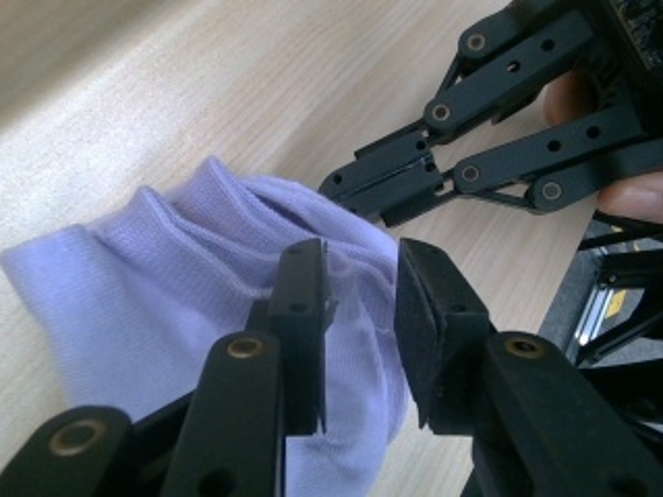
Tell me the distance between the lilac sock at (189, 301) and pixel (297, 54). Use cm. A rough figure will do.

About 10cm

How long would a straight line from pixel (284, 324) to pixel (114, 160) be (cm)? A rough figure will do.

About 9cm

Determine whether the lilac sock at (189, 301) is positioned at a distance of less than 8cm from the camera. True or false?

False

